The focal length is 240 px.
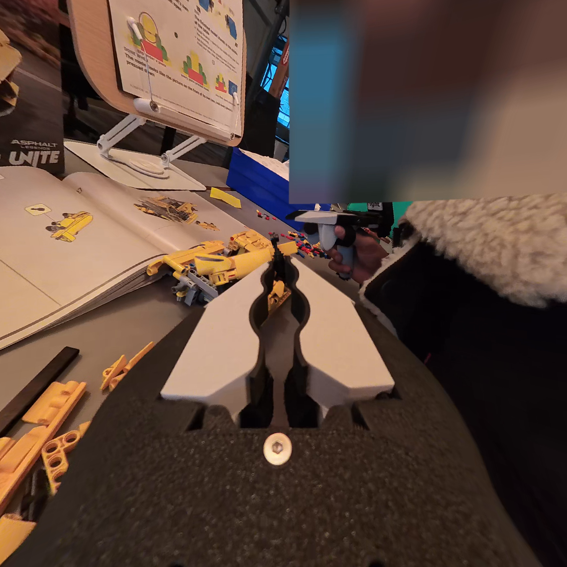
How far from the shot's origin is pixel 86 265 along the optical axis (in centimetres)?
21.1

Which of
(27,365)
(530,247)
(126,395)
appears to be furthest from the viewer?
(27,365)

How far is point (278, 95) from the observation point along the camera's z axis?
154.68 inches

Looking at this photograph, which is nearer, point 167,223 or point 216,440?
point 216,440

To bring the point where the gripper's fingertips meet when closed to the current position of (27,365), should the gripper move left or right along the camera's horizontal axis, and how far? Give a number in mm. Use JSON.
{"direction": "left", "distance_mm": 167}

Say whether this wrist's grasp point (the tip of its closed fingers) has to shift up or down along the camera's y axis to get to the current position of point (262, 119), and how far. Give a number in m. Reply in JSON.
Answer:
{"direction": "up", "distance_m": 0.990}

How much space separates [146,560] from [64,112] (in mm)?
2998

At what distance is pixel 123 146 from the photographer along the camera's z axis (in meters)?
2.322

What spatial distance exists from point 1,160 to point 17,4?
6.00 inches

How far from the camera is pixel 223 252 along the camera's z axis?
0.302m

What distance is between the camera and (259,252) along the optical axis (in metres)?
0.159

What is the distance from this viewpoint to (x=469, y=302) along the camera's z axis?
181mm

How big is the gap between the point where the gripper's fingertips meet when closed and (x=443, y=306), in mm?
134

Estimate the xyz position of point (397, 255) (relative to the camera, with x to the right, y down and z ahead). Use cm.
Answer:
(12.2, -3.0, 25.4)

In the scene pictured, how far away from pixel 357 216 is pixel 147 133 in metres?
3.784

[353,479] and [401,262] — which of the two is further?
[401,262]

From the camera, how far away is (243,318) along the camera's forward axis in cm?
8.9

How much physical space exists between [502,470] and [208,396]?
33.2 centimetres

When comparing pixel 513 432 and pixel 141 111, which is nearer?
pixel 513 432

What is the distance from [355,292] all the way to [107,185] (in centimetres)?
46.4

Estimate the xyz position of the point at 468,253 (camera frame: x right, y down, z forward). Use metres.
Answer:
(0.106, -0.017, 0.137)

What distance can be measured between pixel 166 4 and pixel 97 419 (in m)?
0.536

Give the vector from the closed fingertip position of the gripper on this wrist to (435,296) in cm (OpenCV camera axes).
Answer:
(11.8, 2.5, 3.2)

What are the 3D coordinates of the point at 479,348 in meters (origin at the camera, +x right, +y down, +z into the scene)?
(0.150, 0.050, 0.181)

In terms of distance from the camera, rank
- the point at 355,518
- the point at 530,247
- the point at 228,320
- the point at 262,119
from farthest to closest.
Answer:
the point at 262,119 → the point at 530,247 → the point at 228,320 → the point at 355,518

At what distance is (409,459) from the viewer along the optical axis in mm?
48

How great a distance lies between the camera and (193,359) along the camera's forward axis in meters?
0.074
